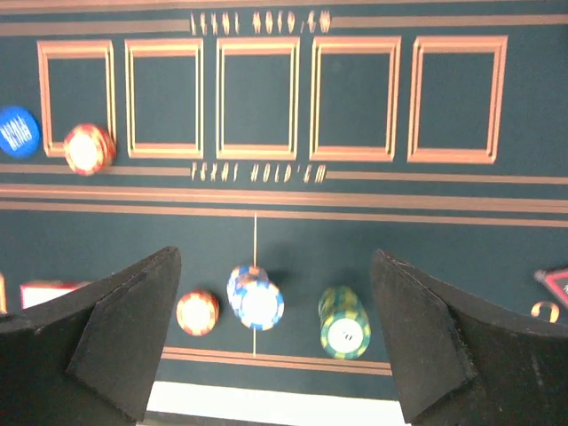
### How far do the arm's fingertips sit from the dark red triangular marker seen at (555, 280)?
30.7 centimeters.

